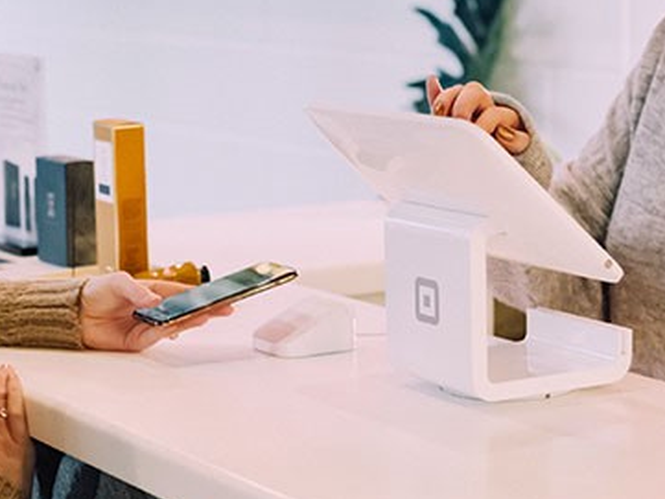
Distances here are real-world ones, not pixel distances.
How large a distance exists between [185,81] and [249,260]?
2.80 metres

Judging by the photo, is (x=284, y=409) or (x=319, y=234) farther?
(x=319, y=234)

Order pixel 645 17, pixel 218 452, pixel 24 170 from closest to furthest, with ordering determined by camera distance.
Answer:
pixel 218 452, pixel 24 170, pixel 645 17

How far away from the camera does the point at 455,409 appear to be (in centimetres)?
166

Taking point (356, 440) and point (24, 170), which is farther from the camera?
point (24, 170)

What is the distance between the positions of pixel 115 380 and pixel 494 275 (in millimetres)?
651

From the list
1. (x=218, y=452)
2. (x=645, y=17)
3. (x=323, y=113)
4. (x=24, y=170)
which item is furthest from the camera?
(x=645, y=17)

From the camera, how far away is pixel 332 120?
1.75 meters

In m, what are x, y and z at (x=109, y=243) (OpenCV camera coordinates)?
(-0.33, -0.01, 2.41)

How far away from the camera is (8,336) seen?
6.44 ft

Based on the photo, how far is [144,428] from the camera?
5.20 feet

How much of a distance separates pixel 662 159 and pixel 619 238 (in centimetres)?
12

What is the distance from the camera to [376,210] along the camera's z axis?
3292 mm

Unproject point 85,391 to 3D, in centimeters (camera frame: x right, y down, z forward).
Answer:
(-27, 15, 175)

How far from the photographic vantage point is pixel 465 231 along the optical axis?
1.64 metres

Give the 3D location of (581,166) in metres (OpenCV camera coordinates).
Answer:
(0.35, -0.12, 2.30)

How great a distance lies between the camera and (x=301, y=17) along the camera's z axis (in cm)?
484

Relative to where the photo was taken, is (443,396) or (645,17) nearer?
(443,396)

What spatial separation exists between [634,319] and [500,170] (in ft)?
2.27

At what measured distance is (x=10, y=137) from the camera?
114 inches

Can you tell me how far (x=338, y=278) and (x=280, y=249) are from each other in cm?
16

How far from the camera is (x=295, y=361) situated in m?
1.88

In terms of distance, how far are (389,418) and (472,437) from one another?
0.10 meters
